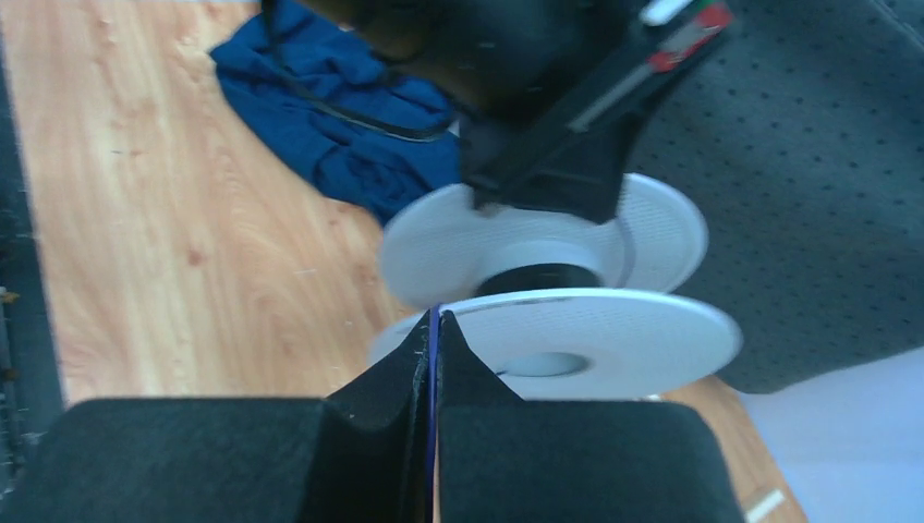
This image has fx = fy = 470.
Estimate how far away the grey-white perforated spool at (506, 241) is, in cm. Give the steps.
True size ≈ 17.5 cm
Edges: (380, 250), (706, 227)
Apparent size = √((706 − 380)² + (250 − 227)²) = 327 px
Distance = focal length × true size / apparent size = 470 × 17.5 / 327 = 25.2 cm
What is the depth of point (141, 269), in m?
0.436
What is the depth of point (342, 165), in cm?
52.6
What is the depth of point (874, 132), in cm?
32.3
